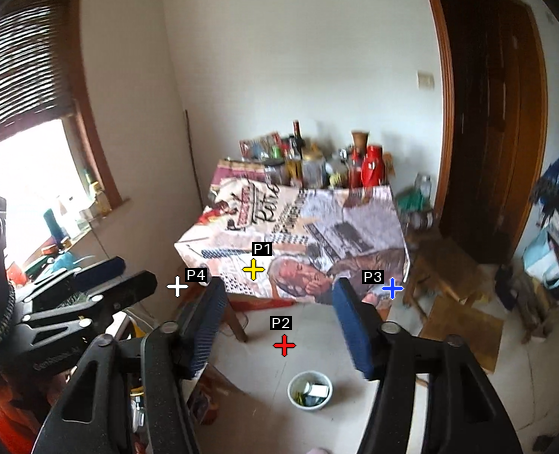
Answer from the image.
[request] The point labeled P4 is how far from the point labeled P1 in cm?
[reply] 86.7 cm
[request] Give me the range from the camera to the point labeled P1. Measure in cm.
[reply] 70.8 cm
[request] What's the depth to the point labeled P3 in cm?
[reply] 59.2 cm
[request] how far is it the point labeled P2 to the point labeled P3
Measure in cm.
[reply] 76.1 cm
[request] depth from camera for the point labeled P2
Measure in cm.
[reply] 112.2 cm
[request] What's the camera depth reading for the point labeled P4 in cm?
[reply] 132.1 cm
